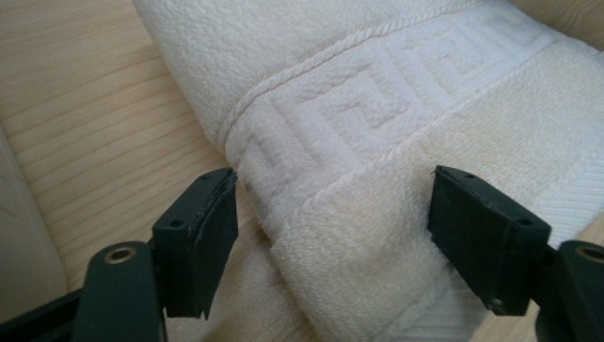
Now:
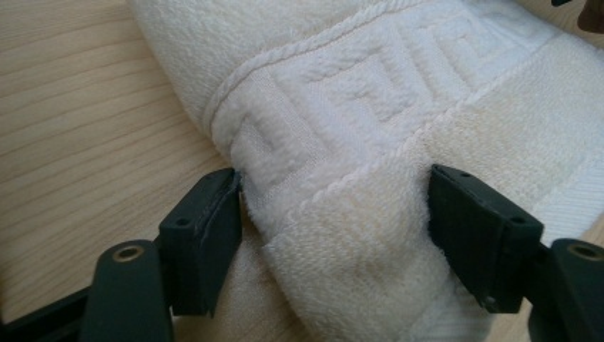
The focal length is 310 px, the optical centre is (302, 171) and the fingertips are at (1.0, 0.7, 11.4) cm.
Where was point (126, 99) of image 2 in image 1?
[158, 127]
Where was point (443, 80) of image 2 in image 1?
[431, 92]
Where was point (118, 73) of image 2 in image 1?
[151, 105]
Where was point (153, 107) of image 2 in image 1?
[181, 133]
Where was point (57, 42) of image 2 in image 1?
[101, 83]
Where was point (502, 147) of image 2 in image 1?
[495, 145]
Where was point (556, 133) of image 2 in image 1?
[551, 133]
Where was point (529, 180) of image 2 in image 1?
[528, 176]
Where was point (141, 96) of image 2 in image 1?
[171, 124]
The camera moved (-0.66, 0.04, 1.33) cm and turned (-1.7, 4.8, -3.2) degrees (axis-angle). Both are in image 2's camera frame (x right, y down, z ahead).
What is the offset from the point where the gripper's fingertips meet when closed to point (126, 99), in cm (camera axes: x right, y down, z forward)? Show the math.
In image 1: (158, 127)
Lens distortion: small
Corrected for the turn = (158, 127) rotated by (1.7, -4.8, 3.2) degrees = (127, 106)
Parallax in y = 106 - 99 = 7 px, too small to triangulate
Depth by eye ≈ 12.2 cm
Right of the camera = (x - centre x) · depth / focal length = (126 - 302) · 12.2 / 310 = -6.9 cm
Down from the camera = (y - centre y) · depth / focal length = (99 - 171) · 12.2 / 310 = -2.8 cm
Offset = (right, down, depth) - fingertips = (-6.9, -2.8, 12.2) - (1.0, 0.7, 11.4) = (-7.9, -3.5, 0.8) cm
If I closed now, would that point be between the fingertips? no
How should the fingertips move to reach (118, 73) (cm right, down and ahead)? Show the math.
In image 1: (151, 105)
Lens distortion: small
Corrected for the turn = (151, 105) rotated by (1.7, -4.8, 3.2) degrees = (121, 82)
Parallax in y = 82 - 73 = 9 px, too small to triangulate
Depth by eye ≈ 12.7 cm
Right of the camera = (x - centre x) · depth / focal length = (118 - 302) · 12.7 / 310 = -7.5 cm
Down from the camera = (y - centre y) · depth / focal length = (73 - 171) · 12.7 / 310 = -4.0 cm
Offset = (right, down, depth) - fingertips = (-7.5, -4.0, 12.7) - (1.0, 0.7, 11.4) = (-8.5, -4.7, 1.3) cm
If I closed now, would that point be between the fingertips? no
